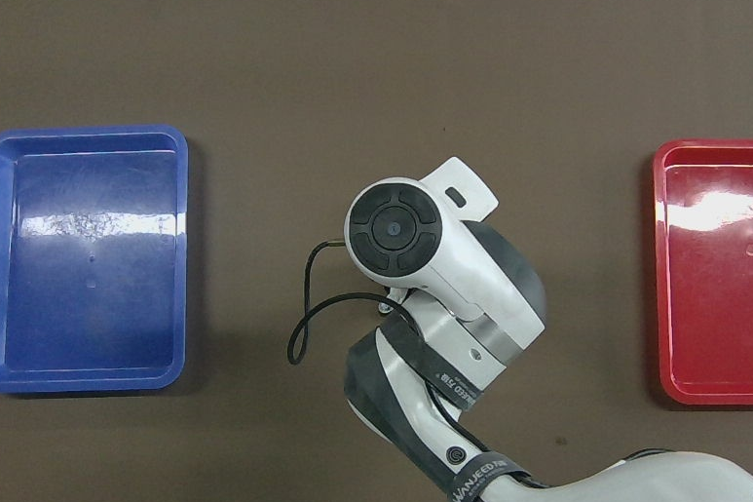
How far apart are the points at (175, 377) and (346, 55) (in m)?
0.47
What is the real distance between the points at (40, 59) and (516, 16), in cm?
63.9
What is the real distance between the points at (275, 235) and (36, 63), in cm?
39.8
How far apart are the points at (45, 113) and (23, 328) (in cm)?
28.4
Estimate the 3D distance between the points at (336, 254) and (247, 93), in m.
0.25
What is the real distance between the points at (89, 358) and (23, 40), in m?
0.44
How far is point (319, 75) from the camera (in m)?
0.89
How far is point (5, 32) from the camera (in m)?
0.90
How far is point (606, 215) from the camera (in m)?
0.87
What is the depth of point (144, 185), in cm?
87.5
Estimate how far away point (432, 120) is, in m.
0.88
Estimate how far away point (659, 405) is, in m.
0.84
